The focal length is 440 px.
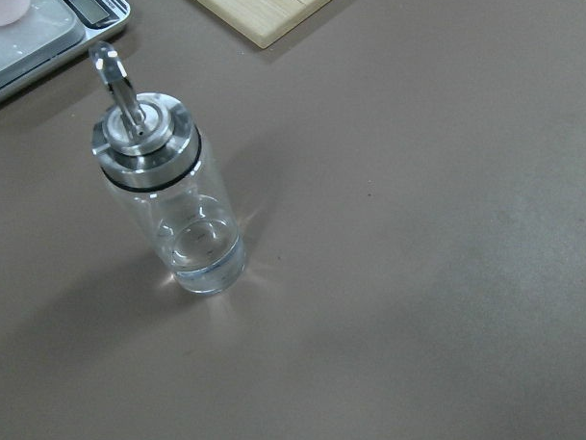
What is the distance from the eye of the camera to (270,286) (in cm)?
35.5

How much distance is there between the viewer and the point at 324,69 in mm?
449

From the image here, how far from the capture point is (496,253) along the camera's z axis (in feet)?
1.165

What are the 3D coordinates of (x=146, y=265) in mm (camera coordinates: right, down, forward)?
(-121, 37, 369)

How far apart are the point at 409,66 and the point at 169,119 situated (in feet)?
1.004

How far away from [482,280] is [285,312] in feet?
0.512

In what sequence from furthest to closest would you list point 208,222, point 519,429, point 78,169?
point 78,169 > point 519,429 > point 208,222

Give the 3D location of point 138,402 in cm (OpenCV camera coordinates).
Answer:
(-11.2, 13.2, 32.3)

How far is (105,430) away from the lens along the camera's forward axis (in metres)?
0.317

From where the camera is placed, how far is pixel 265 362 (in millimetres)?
330

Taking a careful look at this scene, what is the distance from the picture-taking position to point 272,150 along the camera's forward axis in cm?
41.1

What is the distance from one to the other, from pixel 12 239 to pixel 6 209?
3.3 centimetres

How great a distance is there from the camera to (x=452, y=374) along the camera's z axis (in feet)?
1.047

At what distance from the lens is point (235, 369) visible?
330 mm

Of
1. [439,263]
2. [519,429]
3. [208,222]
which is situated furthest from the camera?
[439,263]

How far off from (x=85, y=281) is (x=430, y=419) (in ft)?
0.935

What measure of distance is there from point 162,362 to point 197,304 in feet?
0.161

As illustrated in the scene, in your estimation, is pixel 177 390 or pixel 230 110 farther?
pixel 230 110

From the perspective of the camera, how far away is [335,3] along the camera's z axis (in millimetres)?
489

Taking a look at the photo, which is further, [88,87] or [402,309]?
[88,87]

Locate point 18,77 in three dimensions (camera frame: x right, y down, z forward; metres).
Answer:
(-0.270, -0.140, 0.439)

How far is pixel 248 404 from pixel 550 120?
361mm

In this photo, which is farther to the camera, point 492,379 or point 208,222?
point 492,379
